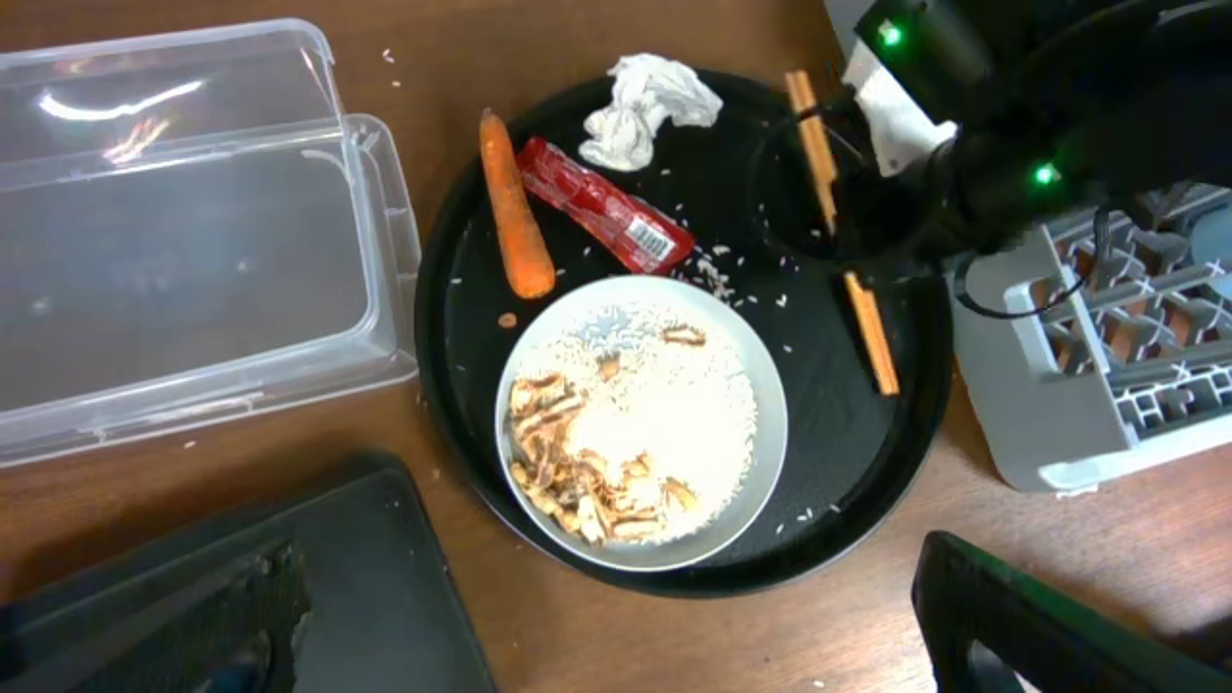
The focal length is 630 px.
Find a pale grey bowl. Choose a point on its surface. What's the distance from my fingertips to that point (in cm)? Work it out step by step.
Where the fingertips would meet: at (611, 569), depth: about 9.5 cm
Pale grey bowl: at (618, 291), depth: about 41.7 cm
Forward = object depth - fingertip depth = 41.7 - 9.5 = 32.2 cm
Right of the fingertips: about 0.2 cm
Down from the fingertips: about -7.1 cm
Straight-line distance = sqrt(forward^2 + right^2 + down^2) = sqrt(32.2^2 + 0.2^2 + (-7.1)^2) = 33.0 cm
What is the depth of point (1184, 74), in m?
0.19
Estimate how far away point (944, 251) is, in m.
0.33
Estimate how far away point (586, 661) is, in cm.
37.8
